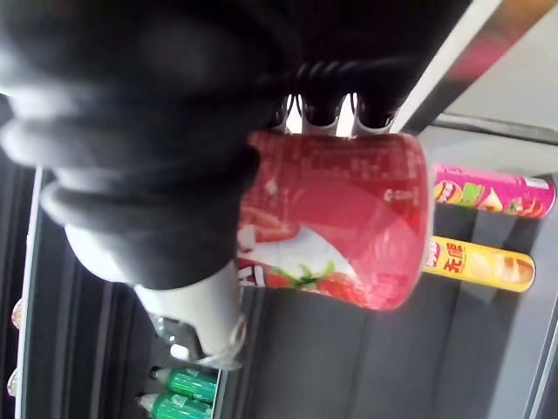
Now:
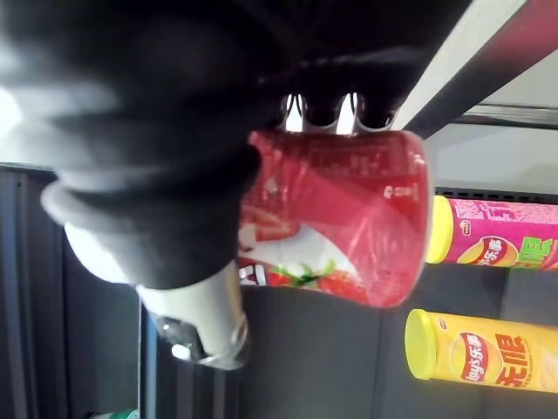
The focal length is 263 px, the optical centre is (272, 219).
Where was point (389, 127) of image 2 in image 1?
on the gripper
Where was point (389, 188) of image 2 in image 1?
moved
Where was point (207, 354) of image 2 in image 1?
on the gripper
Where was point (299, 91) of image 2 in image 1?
on the gripper
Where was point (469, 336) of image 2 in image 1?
hidden
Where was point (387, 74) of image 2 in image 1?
on the gripper
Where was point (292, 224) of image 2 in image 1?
moved
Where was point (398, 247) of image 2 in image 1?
moved
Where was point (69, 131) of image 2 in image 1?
on the gripper
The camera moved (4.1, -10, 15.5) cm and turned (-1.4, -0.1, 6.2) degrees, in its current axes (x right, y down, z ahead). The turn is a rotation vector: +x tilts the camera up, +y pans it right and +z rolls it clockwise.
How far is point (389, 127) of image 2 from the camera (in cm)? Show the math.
Match in image 1: it moves with the camera, so can't triangulate
Estimated depth ≈ 11.7 cm
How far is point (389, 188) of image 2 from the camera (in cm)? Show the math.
Match in image 1: it moved, so can't triangulate
Estimated depth ≈ 8.7 cm
